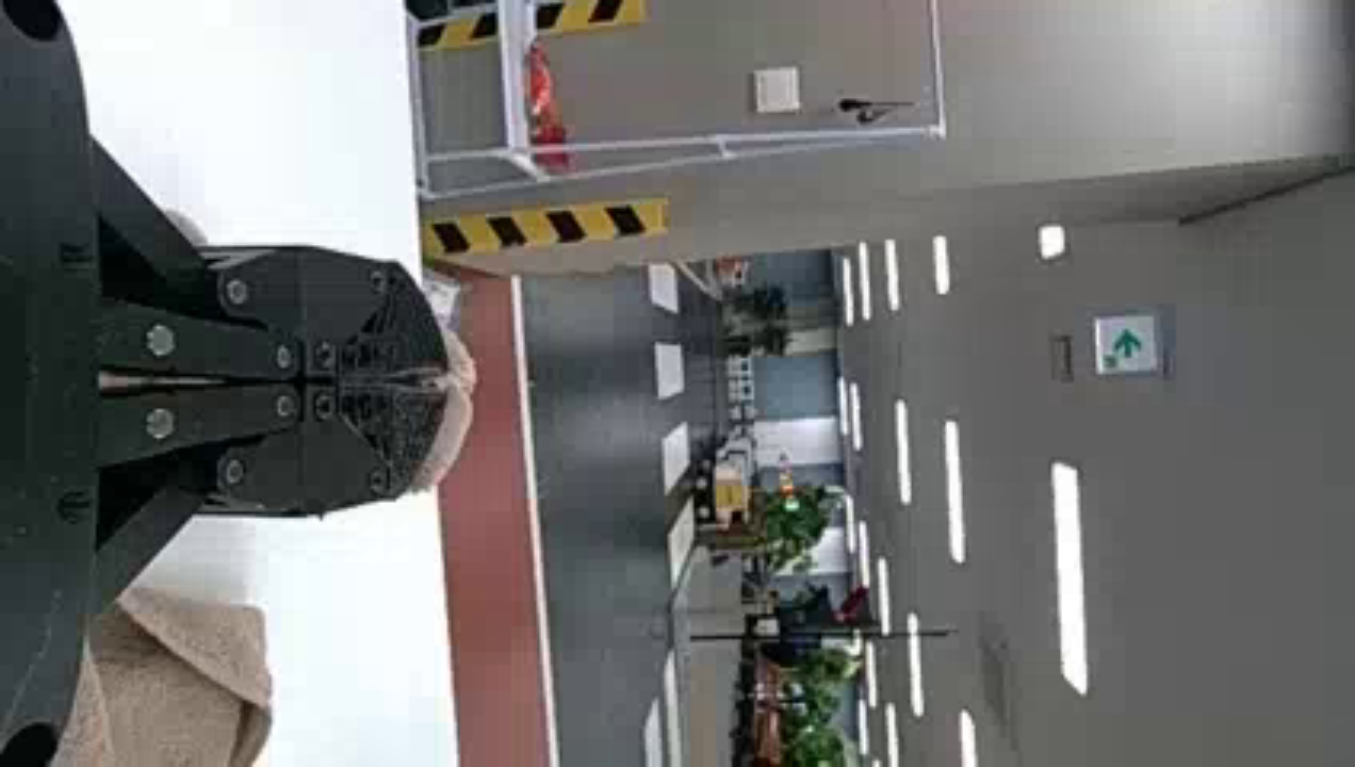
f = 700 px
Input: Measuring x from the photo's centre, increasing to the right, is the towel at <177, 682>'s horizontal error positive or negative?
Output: negative
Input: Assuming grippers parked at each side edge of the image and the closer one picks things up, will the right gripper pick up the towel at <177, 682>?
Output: no
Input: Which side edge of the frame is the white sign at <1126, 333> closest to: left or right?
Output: right
